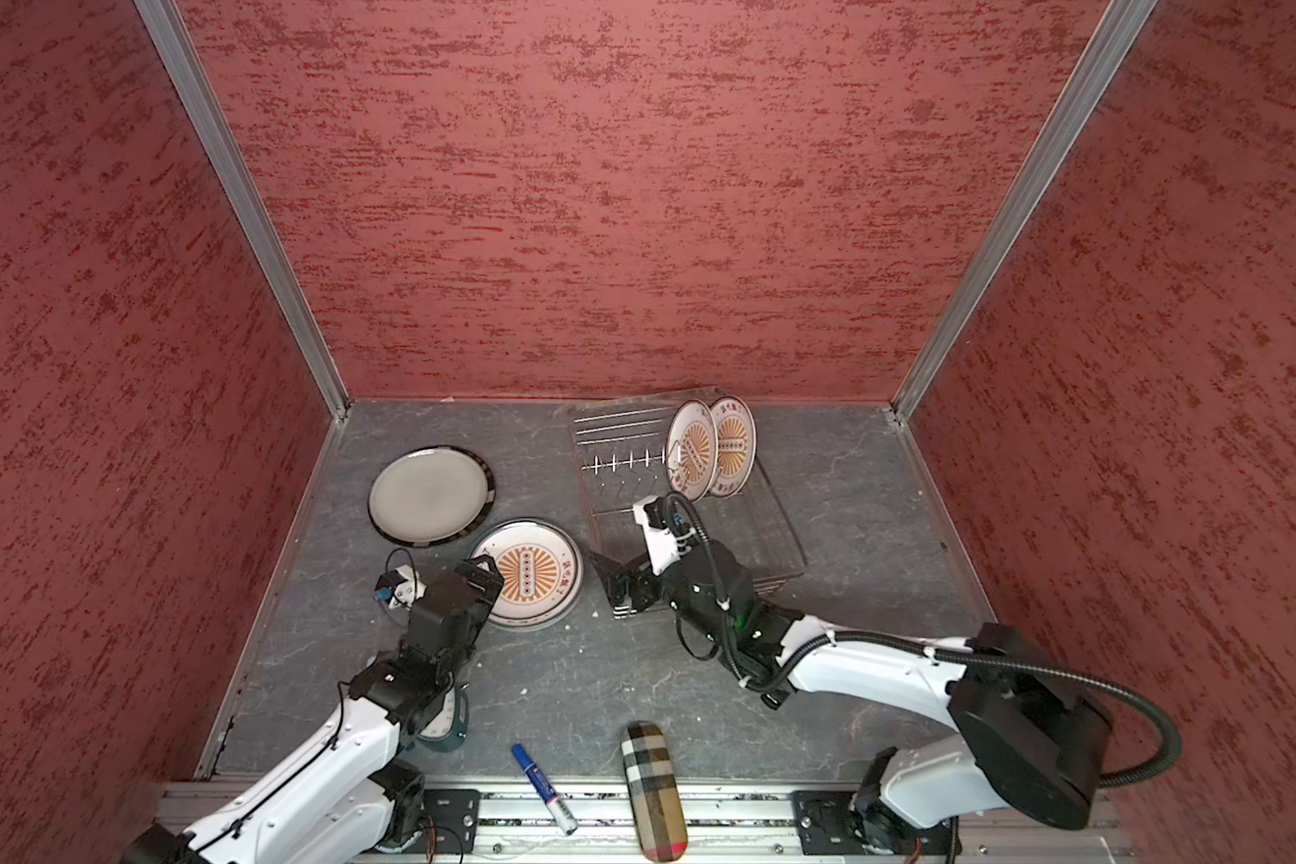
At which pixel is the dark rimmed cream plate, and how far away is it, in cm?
(424, 496), 105.6 cm
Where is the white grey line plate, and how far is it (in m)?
(435, 494), 1.057 m
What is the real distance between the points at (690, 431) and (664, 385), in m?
0.223
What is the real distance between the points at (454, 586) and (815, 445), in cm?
81.7
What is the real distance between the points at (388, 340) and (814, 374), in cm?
86.8
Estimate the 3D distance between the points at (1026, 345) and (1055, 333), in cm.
5.9
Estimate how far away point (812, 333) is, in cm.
114.7
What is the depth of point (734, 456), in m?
1.032
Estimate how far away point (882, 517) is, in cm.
107.3
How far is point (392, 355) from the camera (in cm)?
119.5
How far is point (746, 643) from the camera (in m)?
0.646
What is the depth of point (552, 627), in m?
0.912
